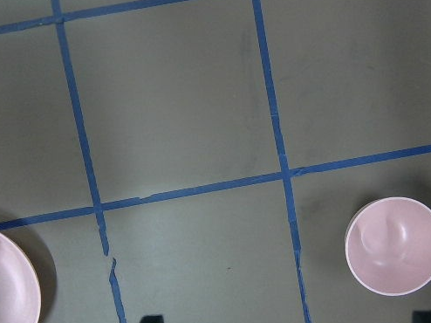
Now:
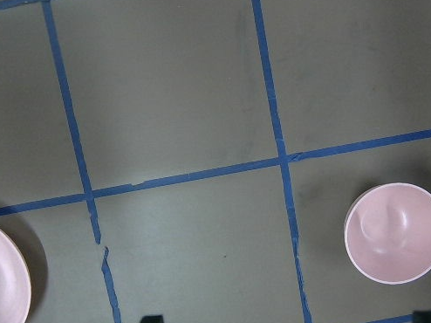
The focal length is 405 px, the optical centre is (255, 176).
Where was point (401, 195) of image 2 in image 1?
[400, 209]
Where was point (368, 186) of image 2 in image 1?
[368, 200]
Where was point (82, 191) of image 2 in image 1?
[91, 204]
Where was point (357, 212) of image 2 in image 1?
[357, 225]
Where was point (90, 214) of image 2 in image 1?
[98, 226]
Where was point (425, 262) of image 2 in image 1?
[424, 274]
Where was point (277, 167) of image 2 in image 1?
[280, 181]
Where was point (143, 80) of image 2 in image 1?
[151, 98]
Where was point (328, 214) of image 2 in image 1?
[329, 227]
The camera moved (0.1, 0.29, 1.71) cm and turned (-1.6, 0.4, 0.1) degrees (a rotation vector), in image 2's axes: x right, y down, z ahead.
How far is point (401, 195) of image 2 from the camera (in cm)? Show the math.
In image 1: (400, 209)
Lens distortion: small
Without the rotation = (400, 209) rotated by (1.6, -0.4, -0.1) degrees = (397, 197)
Shift in x = 397 - 401 = -4 px, too small to triangulate
Depth ≈ 50.3 cm
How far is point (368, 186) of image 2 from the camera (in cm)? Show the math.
In image 1: (368, 200)
Lens distortion: small
Without the rotation = (368, 200) rotated by (1.6, -0.4, -0.1) degrees = (365, 188)
Shift in x = 365 - 368 = -3 px, too small to triangulate
Depth ≈ 51.5 cm
